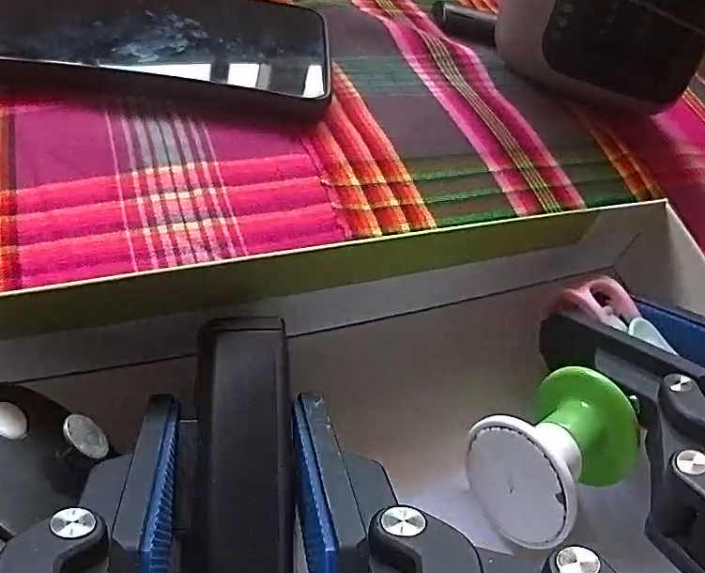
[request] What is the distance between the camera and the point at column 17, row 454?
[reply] It's roughly 8.5cm from the lens.
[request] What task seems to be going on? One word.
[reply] Grasping
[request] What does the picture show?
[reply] Gripper jaws with blue pads hold a dark oblong object at an open box containing a green and white item, with a black phone on the bright cloth beyond.
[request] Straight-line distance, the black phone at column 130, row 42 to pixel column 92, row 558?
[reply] Approximately 18.2cm.
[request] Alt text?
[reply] A gripper holds a black object over an open box on a colorful striped cloth.
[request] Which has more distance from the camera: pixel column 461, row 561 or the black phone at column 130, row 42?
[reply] the black phone at column 130, row 42
